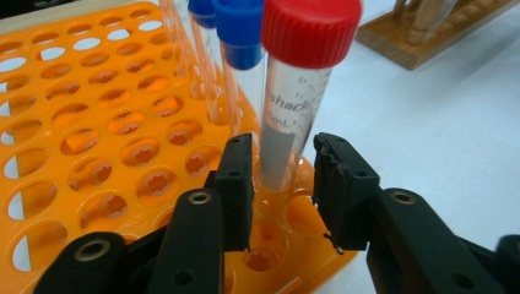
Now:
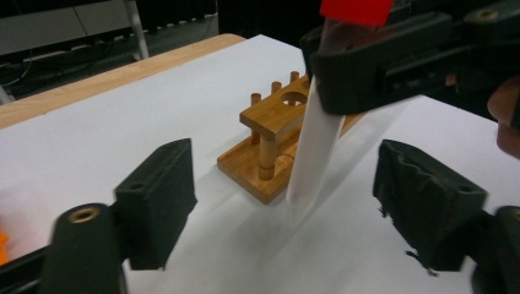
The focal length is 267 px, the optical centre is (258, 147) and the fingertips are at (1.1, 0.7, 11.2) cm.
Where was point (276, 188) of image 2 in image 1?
[425, 53]
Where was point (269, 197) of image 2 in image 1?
[417, 62]
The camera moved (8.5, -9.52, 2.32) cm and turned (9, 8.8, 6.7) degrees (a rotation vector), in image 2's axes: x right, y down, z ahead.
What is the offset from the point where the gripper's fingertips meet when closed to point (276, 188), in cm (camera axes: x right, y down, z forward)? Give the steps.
Match in image 1: (425, 53)
Lens distortion: small
Without the rotation = (425, 53) rotated by (-9, -8.8, -6.7) degrees = (359, 89)
Parallax in y = 89 − 188 = -99 px
Pixels from centre = 89 − 147 = -58 px
Depth = (focal length × move down − pixels from centre × move ahead) / parallax = (267 × (-9.52) − (-58) × 2.32) / (-99) = (-2541.84 − (-134.56)) / (-99) = -2407.28 / (-99) = 24.3 cm
Right of the camera = (x − centre x) × depth / focal length = (276 − 258) × 24.3 / 267 = 1.6 cm
Down from the camera = (y − centre y) × depth / focal length = (188 − 147) × 24.3 / 267 = 3.7 cm
From the fingertips = (right, down, depth) − fingertips = (1.6, 3.7, 24.3) − (1.1, 0.7, 11.2) = (0.5, 3.0, 13.1) cm
Would closing now pinch that exact spot? no
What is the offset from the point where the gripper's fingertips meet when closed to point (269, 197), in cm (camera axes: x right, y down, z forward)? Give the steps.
Match in image 1: (417, 62)
Lens distortion: small
Without the rotation = (417, 62) rotated by (-9, -8.8, -6.7) degrees = (354, 97)
Parallax in y = 97 − 197 = -100 px
Pixels from centre = 97 − 147 = -50 px
Depth = (focal length × move down − pixels from centre × move ahead) / parallax = (267 × (-9.52) − (-50) × 2.32) / (-100) = (-2541.84 − (-116)) / (-100) = -2425.84 / (-100) = 24.3 cm
Right of the camera = (x − centre x) × depth / focal length = (269 − 258) × 24.3 / 267 = 1.0 cm
Down from the camera = (y − centre y) × depth / focal length = (197 − 147) × 24.3 / 267 = 4.6 cm
From the fingertips = (right, down, depth) − fingertips = (1.0, 4.6, 24.3) − (1.1, 0.7, 11.2) = (-0.1, 3.9, 13.1) cm
Would closing now pinch that exact spot? no
